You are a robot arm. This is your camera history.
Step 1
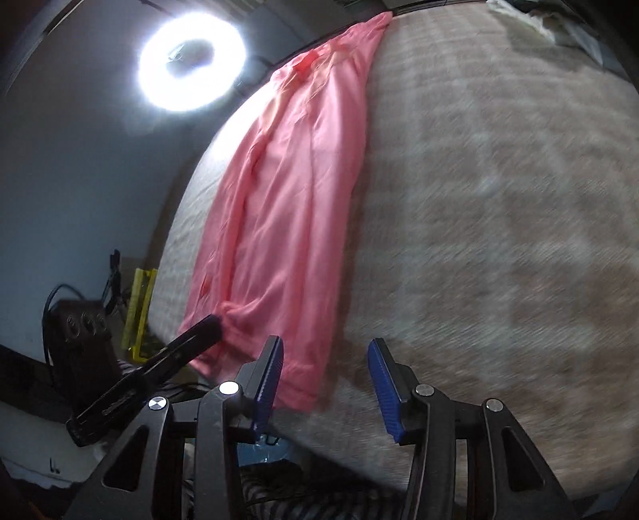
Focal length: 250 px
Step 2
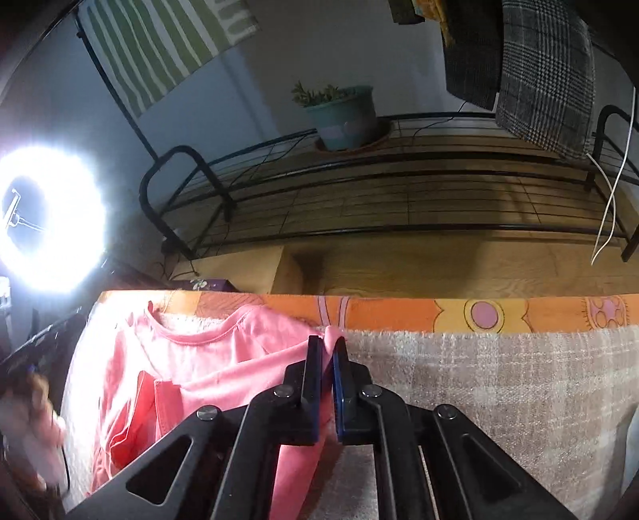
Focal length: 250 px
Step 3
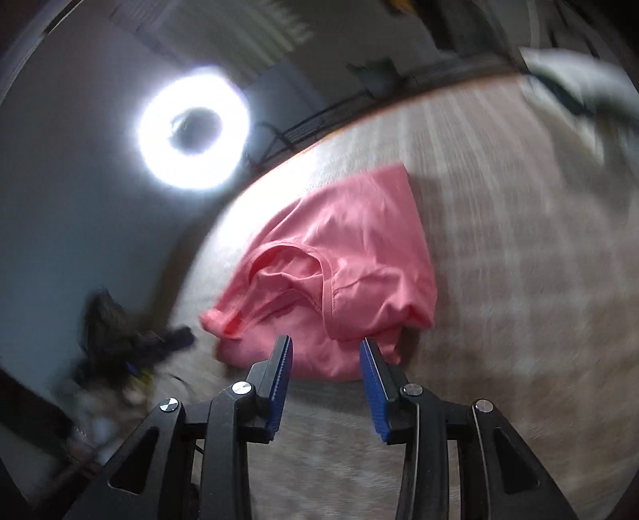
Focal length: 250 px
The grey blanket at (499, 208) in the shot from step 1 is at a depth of 101 millimetres.
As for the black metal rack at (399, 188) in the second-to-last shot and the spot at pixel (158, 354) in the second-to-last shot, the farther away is the black metal rack at (399, 188) in the second-to-last shot.
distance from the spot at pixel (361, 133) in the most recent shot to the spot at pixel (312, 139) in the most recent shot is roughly 549 millimetres
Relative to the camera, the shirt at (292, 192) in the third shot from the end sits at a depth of 208 millimetres.
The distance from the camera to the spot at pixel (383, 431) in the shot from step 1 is 109 millimetres.
